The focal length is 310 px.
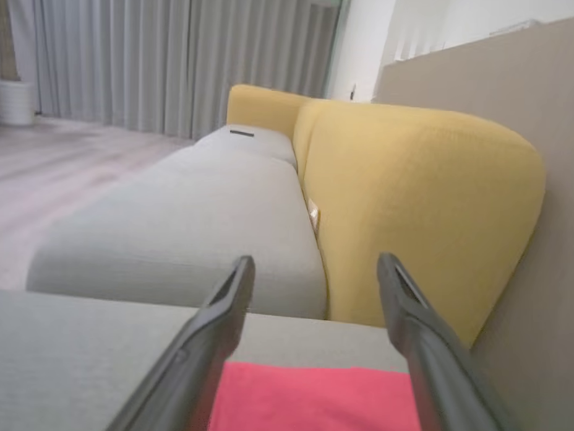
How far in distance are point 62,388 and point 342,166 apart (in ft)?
2.15

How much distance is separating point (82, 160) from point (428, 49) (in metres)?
2.31

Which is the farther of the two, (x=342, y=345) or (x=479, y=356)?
(x=479, y=356)

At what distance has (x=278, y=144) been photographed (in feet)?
6.66

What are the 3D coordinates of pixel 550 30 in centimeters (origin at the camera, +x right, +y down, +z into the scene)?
(51.6, -36.5, 56.3)

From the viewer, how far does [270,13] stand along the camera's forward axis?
330.1 centimetres

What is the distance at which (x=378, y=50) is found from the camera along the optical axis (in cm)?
173.2

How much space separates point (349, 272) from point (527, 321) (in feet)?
1.09

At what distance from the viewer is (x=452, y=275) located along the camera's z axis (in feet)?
1.68

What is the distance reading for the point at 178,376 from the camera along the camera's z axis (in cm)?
6.3

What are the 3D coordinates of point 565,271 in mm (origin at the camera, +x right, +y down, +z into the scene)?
(455, 90, 448)

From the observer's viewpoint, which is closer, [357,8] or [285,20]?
[357,8]

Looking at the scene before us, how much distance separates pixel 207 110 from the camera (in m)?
3.62

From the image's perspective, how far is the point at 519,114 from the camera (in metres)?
0.62

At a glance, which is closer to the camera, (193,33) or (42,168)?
(42,168)

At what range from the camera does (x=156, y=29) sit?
332.0cm

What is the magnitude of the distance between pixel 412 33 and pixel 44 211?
1.97 meters

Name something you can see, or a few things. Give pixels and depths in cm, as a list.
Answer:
- red garment (311, 400): 21.5 cm
